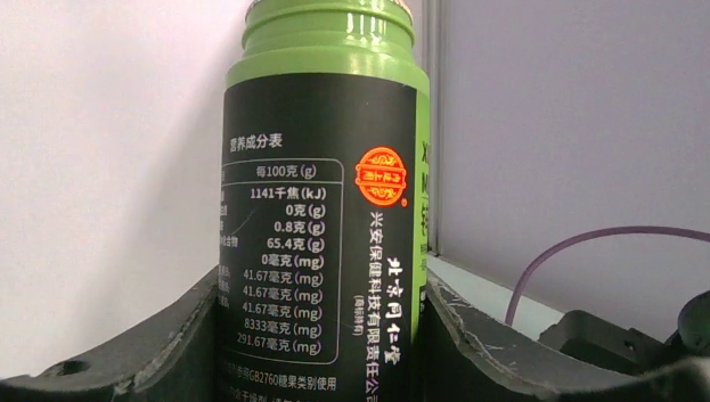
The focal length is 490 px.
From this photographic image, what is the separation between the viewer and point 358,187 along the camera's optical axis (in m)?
0.098

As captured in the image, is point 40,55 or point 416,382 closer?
point 416,382

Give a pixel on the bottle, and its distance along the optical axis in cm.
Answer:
(325, 229), 9.6 cm

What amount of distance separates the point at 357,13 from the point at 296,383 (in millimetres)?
76

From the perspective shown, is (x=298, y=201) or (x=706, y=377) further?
(x=298, y=201)

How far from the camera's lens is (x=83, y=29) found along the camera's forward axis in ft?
1.879

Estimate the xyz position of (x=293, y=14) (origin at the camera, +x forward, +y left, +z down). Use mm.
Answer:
(103, 13, -39)

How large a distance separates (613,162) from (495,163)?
0.685ft

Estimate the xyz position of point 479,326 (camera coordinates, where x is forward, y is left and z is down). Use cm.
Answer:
(9.7, -2.4, 2.5)

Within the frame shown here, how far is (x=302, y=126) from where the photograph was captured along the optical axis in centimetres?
9.7

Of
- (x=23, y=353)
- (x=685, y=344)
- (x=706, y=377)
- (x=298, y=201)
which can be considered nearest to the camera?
(x=706, y=377)

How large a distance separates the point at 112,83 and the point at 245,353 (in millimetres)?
608

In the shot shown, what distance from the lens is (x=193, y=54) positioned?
2.178 feet

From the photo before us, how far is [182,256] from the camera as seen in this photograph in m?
0.712

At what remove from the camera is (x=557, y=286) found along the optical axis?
2.891 ft

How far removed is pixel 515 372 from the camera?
72 mm

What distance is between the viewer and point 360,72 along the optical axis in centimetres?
10.0

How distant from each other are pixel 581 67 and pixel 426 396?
29.73 inches
